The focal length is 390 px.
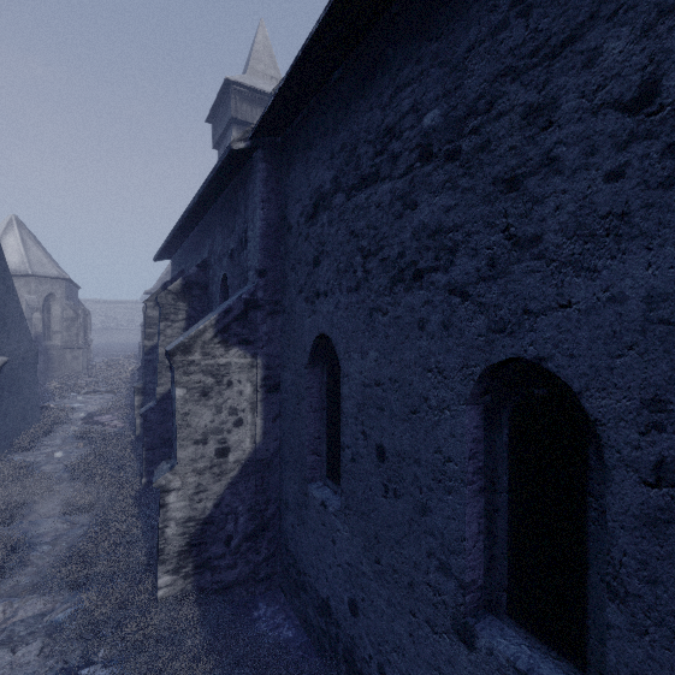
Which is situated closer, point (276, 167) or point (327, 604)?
point (327, 604)

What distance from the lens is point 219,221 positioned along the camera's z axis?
864 centimetres

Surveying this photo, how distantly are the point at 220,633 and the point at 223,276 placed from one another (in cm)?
615

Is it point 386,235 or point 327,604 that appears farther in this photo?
point 327,604

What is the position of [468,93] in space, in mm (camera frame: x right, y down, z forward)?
(971, -1802, 2746)

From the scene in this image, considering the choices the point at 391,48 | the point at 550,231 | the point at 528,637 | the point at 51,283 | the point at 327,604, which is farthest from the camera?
the point at 51,283

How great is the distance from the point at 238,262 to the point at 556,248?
5938 mm

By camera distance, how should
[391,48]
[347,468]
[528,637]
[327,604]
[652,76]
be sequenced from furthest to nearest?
[327,604], [347,468], [391,48], [528,637], [652,76]

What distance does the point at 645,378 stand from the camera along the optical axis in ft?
5.94

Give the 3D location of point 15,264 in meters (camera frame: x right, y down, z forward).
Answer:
(-22.49, -5.20, 28.03)

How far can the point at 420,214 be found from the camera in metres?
3.24

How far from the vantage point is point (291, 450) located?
234 inches

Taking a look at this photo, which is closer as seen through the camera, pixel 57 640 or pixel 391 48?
pixel 391 48

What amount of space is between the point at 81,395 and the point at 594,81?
27424mm

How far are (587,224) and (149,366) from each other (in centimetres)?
1373

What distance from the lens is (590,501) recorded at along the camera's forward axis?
7.40 ft

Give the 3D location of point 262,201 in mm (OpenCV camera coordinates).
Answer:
(-1166, -2165, 6117)

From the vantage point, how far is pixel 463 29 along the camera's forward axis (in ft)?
9.09

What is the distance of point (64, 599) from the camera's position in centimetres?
634

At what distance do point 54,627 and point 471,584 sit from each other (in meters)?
6.13

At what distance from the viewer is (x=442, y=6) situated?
2.96 m

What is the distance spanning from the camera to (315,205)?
16.6ft

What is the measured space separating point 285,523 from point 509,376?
190 inches
